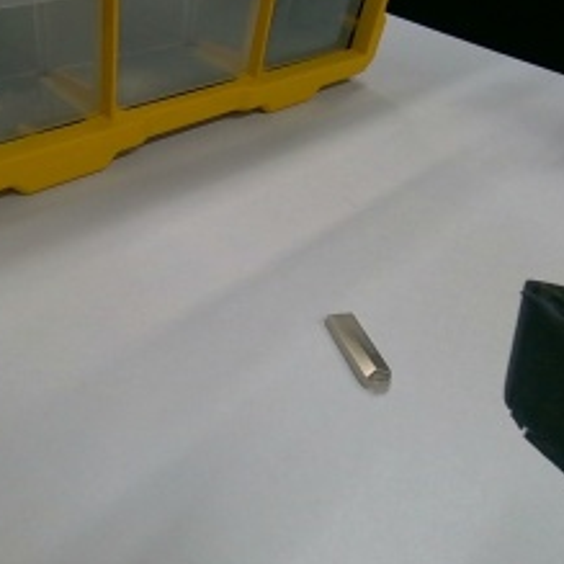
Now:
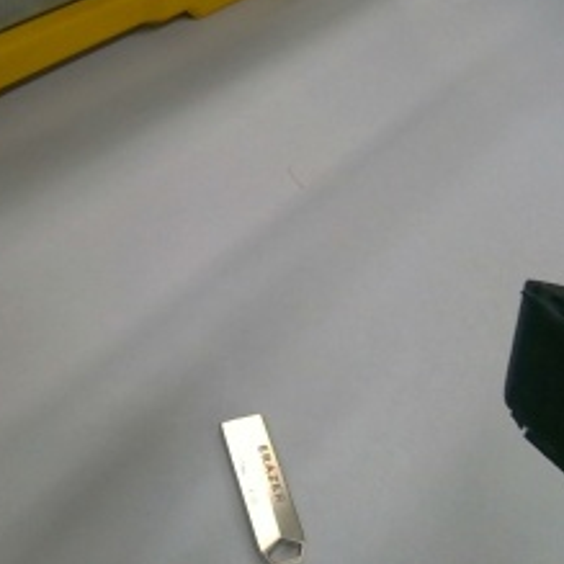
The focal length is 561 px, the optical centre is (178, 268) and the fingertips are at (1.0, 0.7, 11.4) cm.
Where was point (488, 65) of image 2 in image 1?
[468, 151]
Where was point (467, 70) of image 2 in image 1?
[454, 153]
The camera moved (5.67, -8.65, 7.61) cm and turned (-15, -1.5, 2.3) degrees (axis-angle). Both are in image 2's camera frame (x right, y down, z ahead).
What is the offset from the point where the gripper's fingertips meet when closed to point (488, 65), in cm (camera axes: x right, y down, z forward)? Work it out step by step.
Match in image 1: (468, 151)
Lens distortion: small
With the camera's turn undone = (468, 151) rotated by (15, 1.5, -2.3) degrees = (509, -32)
Parallax in y = -32 - 65 = -97 px
Pixels from centre = -32 - 268 = -300 px
Depth = (focal length * move down - pixels from centre * move ahead) / parallax = (561 * (-8.65) - (-300) * 7.61) / (-97) = (-4852.65 - (-2283)) / (-97) = -2569.65 / (-97) = 26.5 cm
Right of the camera ~ 14.8 cm
Down from the camera ~ -9.7 cm
From the fingertips = (right, down, depth) - fingertips = (14.8, -9.7, 26.5) - (1.0, 0.7, 11.4) = (13.8, -10.4, 15.1) cm
Between the fingers? no
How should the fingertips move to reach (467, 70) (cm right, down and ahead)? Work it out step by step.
Match in image 1: (454, 153)
Lens distortion: small
With the camera's turn undone = (454, 153) rotated by (15, 1.5, -2.3) degrees = (493, -29)
Parallax in y = -29 - 70 = -99 px
Pixels from centre = -29 - 268 = -297 px
Depth = (focal length * move down - pixels from centre * move ahead) / parallax = (561 * (-8.65) - (-297) * 7.61) / (-99) = (-4852.65 - (-2260.17)) / (-99) = -2592.48 / (-99) = 26.2 cm
Right of the camera = (x - centre x) * depth / focal length = (467 - 178) * 26.2 / 561 = 13.5 cm
Down from the camera = (y - centre y) * depth / focal length = (70 - 268) * 26.2 / 561 = -9.2 cm
From the fingertips = (right, down, depth) - fingertips = (13.5, -9.2, 26.2) - (1.0, 0.7, 11.4) = (12.5, -9.9, 14.8) cm
Between the fingers? no
